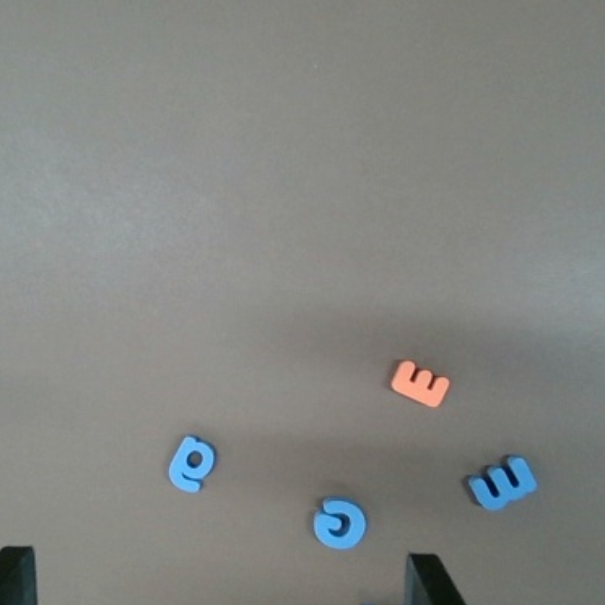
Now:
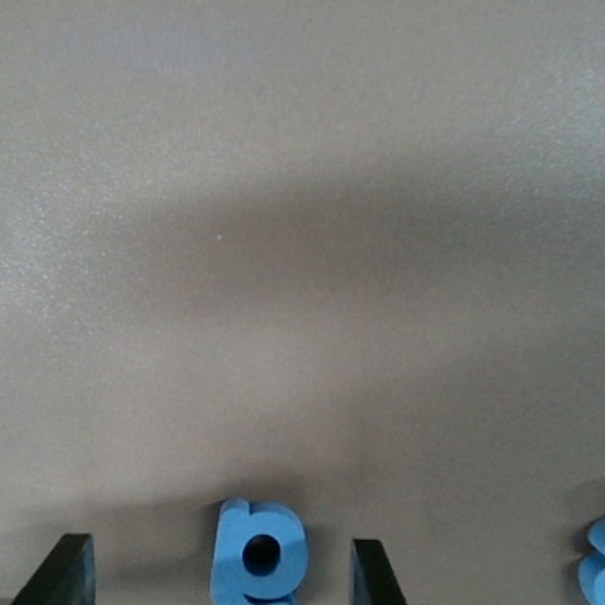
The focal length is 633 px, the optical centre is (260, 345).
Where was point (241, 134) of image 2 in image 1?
[244, 302]
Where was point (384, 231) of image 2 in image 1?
[283, 356]
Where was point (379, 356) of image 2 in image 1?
[265, 401]
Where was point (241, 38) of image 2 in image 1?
[256, 270]
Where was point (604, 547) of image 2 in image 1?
[325, 506]
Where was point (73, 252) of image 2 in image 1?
[167, 322]
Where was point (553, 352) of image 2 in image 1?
[331, 424]
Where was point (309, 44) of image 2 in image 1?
[279, 281]
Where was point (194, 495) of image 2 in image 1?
[176, 429]
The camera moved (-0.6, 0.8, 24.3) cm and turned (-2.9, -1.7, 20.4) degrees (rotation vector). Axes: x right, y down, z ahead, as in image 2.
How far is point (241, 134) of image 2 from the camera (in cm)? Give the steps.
In image 1: (244, 302)
Lens distortion: small
Corrected for the turn = (244, 302) rotated by (2.9, 1.7, -20.4) degrees = (243, 275)
Shift in y = 275 - 134 = 141 px
Pixels from centre = 275 - 345 = -70 px
Depth = (focal length * move down - pixels from centre * move ahead) / shift = (633 * 0.8 - (-70) * 24.3) / 141 = (506.4 - (-1701)) / 141 = 2207.4 / 141 = 15.7 cm
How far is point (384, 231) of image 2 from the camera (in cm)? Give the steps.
In image 1: (283, 356)
Lens distortion: small
Corrected for the turn = (283, 356) rotated by (2.9, 1.7, -20.4) degrees = (298, 313)
Shift in x = 298 - 384 = -86 px
Pixels from centre = 298 - 260 = 38 px
Depth = (focal length * move right - pixels from centre * move ahead) / shift = (633 * (-0.6) - 38 * 24.3) / (-86) = (-379.8 - 923.4) / (-86) = -1303.2 / (-86) = 15.2 cm
